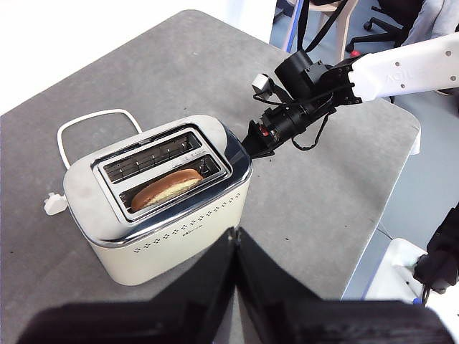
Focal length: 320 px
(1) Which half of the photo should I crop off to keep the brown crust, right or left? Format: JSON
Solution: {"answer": "right"}
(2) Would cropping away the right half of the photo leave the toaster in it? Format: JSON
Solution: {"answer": "yes"}
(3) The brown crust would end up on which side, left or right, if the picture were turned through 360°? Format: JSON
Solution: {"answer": "left"}
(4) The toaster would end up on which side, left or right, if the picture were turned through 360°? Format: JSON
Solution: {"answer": "left"}
